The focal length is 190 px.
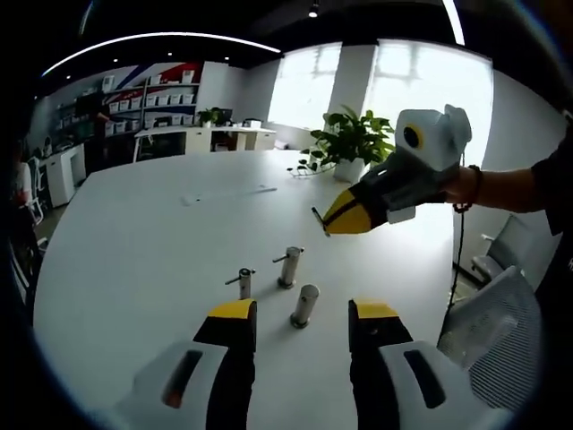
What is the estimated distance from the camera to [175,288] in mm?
215

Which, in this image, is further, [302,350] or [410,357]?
[302,350]

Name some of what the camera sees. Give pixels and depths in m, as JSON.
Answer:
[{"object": "bare pin", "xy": [304, 305], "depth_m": 0.193}]

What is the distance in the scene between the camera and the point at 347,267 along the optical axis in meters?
0.338

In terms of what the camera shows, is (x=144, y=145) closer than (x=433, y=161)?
No

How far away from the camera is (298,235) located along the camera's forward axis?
1.315ft

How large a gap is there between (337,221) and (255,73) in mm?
6011

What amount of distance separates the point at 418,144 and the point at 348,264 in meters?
0.254

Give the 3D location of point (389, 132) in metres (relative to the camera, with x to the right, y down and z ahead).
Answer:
(0.419, -0.392, 0.728)

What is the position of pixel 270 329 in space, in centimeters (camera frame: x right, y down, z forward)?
(-3.4, 13.7, 20.4)

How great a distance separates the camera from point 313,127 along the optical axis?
10.960 feet

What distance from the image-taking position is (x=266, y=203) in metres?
0.503

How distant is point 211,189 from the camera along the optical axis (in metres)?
0.522

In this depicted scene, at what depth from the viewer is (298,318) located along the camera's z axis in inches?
8.22

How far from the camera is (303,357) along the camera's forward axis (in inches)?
6.91

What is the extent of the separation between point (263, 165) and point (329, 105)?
2.574 meters

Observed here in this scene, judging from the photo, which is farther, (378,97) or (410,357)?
(378,97)

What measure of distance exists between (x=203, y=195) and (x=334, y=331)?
457 millimetres
